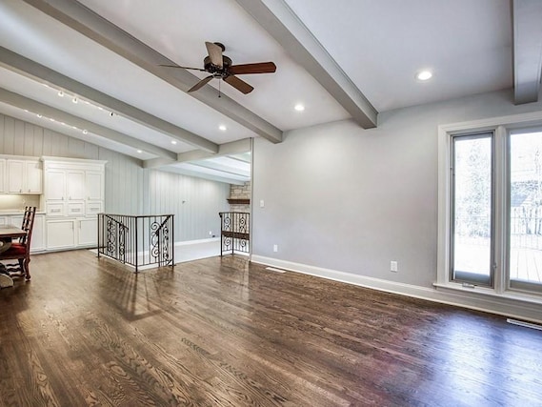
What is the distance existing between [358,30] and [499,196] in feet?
8.46

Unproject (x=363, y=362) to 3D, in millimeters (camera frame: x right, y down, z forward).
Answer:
(755, 1302, 2230)

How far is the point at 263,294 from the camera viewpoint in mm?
3841

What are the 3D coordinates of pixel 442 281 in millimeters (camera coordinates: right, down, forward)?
(2258, 1028, 3606)

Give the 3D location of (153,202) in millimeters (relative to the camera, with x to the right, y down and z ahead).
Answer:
(-3938, -36, 9022)

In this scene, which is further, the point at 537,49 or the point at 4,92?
the point at 4,92

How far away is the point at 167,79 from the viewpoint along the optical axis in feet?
11.4

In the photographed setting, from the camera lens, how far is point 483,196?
11.4 feet

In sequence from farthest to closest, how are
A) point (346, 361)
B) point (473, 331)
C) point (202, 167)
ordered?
point (202, 167) → point (473, 331) → point (346, 361)

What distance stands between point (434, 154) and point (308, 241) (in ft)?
7.87

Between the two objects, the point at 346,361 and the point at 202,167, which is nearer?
the point at 346,361

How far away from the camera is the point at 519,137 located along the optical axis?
3.29 meters

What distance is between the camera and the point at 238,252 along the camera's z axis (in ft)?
23.1

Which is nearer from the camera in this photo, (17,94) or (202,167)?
(17,94)

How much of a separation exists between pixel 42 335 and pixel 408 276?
14.2 ft

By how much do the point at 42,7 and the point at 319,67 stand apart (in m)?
2.82

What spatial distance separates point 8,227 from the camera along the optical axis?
496 cm

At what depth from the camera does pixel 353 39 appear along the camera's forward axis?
2738mm

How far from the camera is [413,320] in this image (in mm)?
3041

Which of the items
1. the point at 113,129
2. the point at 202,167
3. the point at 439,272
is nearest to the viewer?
the point at 439,272

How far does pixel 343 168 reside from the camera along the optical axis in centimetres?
449

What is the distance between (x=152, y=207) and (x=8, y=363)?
23.7 ft

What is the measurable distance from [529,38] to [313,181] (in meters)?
3.09
